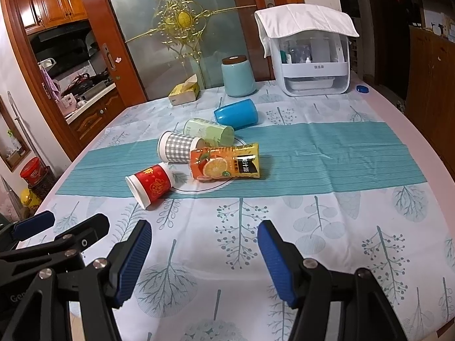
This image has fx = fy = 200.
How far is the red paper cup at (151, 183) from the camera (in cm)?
38.1
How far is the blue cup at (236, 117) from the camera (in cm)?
51.9
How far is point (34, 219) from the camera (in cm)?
15.0
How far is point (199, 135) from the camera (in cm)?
44.1
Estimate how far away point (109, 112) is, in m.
1.765
